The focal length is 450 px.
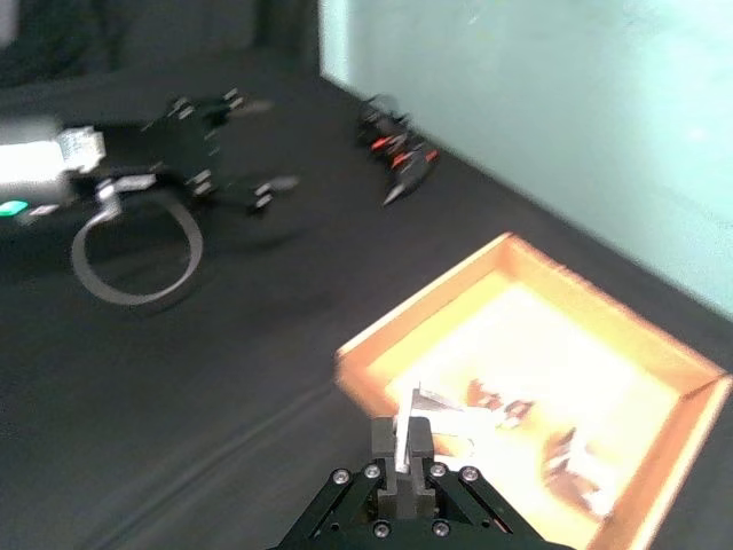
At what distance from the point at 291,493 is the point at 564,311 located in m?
0.272

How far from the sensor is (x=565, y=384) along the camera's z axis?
0.349 metres

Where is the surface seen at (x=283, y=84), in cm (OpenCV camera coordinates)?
(-12.3, -28.8, 67.4)

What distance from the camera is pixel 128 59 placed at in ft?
2.328

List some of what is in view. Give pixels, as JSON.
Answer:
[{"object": "angle iron", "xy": [402, 432]}]

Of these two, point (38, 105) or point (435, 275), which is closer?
point (435, 275)

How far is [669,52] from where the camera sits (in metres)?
0.588

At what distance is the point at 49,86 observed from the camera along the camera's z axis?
1.983ft

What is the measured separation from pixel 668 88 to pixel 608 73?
0.084 metres

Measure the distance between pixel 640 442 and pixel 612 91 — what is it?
0.543 m

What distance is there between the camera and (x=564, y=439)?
0.954 feet

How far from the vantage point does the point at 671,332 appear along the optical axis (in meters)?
0.402

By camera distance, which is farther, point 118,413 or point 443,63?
point 443,63

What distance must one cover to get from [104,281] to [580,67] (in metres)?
0.702

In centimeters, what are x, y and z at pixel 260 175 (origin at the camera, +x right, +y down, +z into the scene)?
(-11.7, -11.2, 50.3)

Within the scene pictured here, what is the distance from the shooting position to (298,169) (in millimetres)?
520

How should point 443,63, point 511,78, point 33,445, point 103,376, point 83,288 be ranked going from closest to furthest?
point 33,445
point 103,376
point 83,288
point 511,78
point 443,63

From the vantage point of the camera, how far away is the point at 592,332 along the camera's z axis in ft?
1.264
